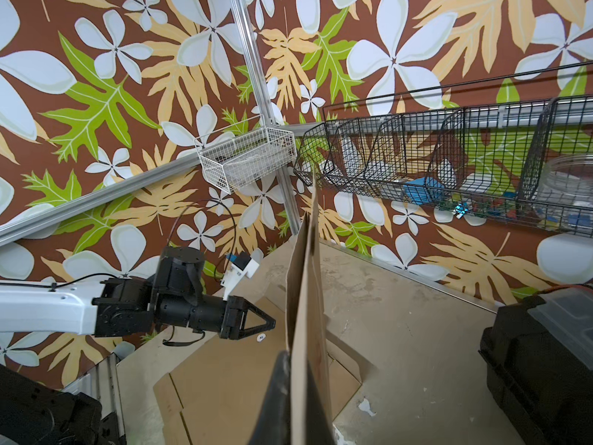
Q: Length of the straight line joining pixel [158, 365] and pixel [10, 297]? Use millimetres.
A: That's roughly 428 millimetres.
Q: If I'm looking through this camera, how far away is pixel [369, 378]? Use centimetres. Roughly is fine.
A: 50 centimetres, roughly.
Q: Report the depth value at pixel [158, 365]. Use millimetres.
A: Looks like 646 millimetres.
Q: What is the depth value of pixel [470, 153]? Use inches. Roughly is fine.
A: I'd say 19 inches.
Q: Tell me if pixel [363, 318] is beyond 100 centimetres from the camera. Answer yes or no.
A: no
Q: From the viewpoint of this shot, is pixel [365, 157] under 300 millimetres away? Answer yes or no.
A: no
